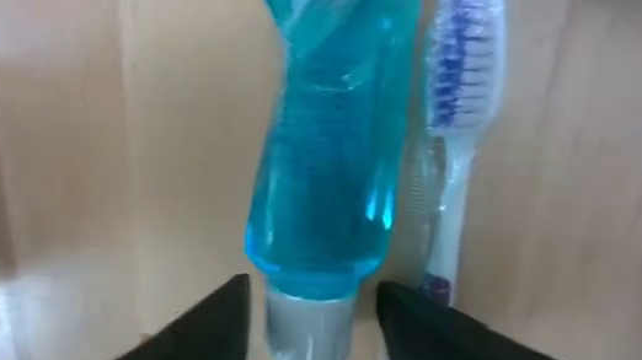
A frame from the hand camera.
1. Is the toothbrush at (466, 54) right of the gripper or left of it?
Right.
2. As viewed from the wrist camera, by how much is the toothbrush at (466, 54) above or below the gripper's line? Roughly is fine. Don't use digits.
Six centimetres up.
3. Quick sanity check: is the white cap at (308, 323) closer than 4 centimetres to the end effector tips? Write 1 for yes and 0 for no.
1
